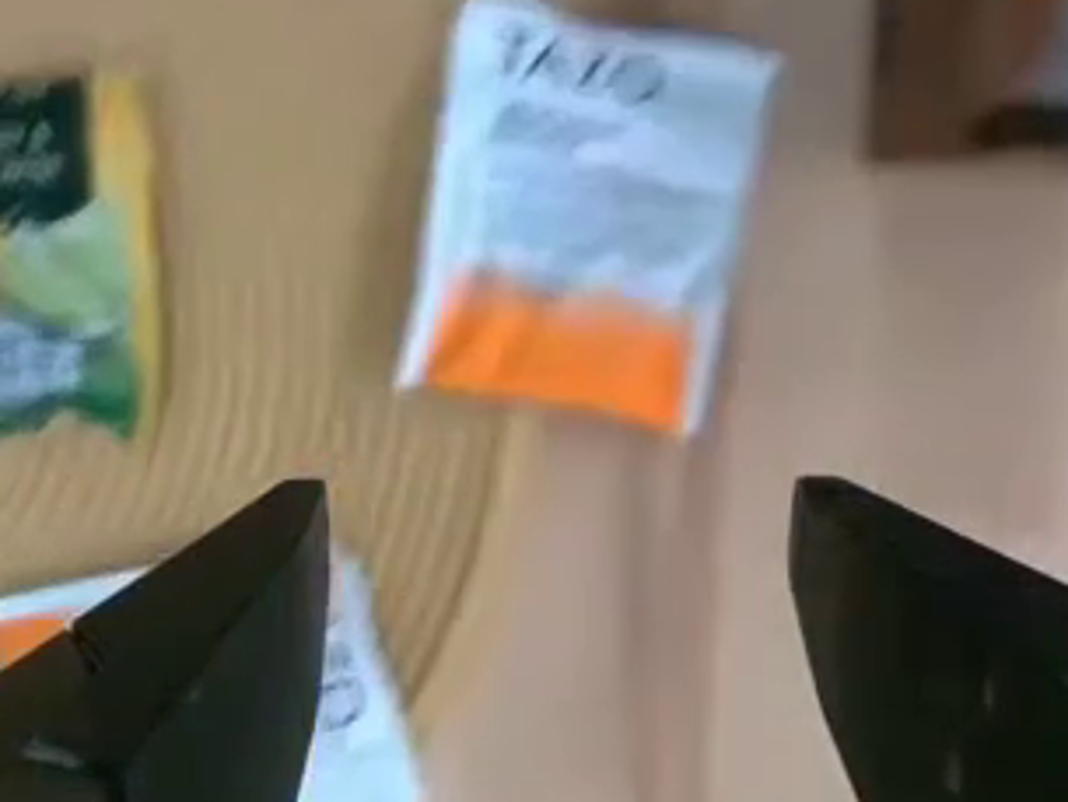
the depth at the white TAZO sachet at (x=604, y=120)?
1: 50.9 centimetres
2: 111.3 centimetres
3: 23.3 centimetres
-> 3: 23.3 centimetres
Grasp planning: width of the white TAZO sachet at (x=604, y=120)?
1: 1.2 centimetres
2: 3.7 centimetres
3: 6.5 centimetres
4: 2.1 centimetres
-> 3: 6.5 centimetres
